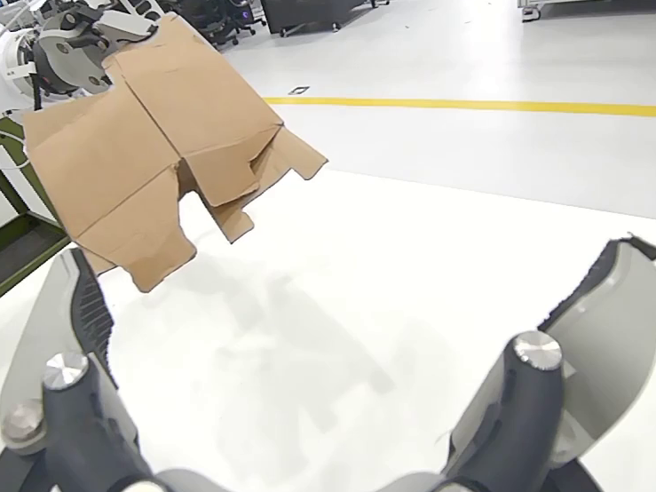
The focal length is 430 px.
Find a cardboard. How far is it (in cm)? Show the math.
Location: (179, 124)
Opposite edges: (64, 225), (252, 90)
Apparent size = √((252 - 64)² + (225 - 90)²) = 231 px
Actual size ≈ 16.1 cm
Distance = focal length · actual size / apparent size = 430 · 16.1 / 231 = 30.0 cm
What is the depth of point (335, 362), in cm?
40.4
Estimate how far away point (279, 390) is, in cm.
40.0
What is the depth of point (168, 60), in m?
0.34
